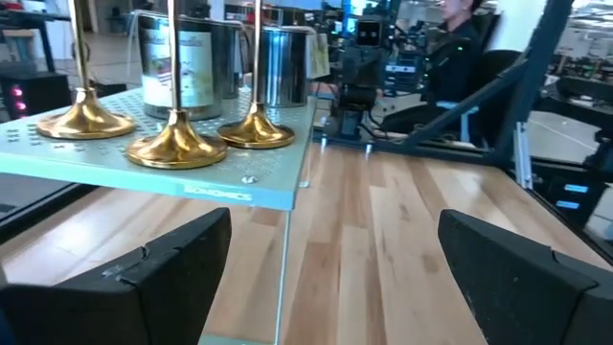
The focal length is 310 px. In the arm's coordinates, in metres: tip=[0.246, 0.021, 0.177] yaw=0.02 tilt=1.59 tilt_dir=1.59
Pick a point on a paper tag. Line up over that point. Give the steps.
Paper tag: at (194, 47)
Going straight down, the gripper lands: below the picture
Offset right in the picture ≈ -0.120 m
Offset up in the picture ≈ 0.201 m
Picture right, in the arm's axes = (cos(yaw), sin(yaw)) = (cos(0.02), sin(0.02)) = (1.000, 0.020)
Picture up, in the arm's axes = (-sin(yaw), cos(yaw)) = (-0.020, 1.000)
Move = offset right × picture right + offset up × picture up = -0.120 × (1.000, 0.020) + 0.201 × (-0.020, 1.000) = (-0.124, 0.199) m
New position = tip + move = (0.246, 0.021) + (-0.124, 0.199) = (0.122, 0.220) m
Distance to move = √((-0.124)² + 0.199²) = 0.234 m
Lined up to begin with (within 0.02 m)? 0.234 ≥ 0.02, so no
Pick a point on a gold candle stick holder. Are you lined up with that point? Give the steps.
Gold candle stick holder: at (88, 123)
Going straight down, the gripper lands: below the picture
Offset right in the picture ≈ -0.177 m
Offset up in the picture ≈ 0.134 m
Picture right, in the arm's axes = (cos(yaw), sin(yaw)) = (cos(0.02), sin(0.02)) = (1.000, 0.020)
Picture up, in the arm's axes = (-sin(yaw), cos(yaw)) = (-0.020, 1.000)
Move = offset right × picture right + offset up × picture up = -0.177 × (1.000, 0.020) + 0.134 × (-0.020, 1.000) = (-0.180, 0.130) m
New position = tip + move = (0.246, 0.021) + (-0.180, 0.130) = (0.066, 0.151) m
Distance to move = √((-0.180)² + 0.130²) = 0.222 m
Lined up (within 0.02 m)? 0.222 ≥ 0.02, so no
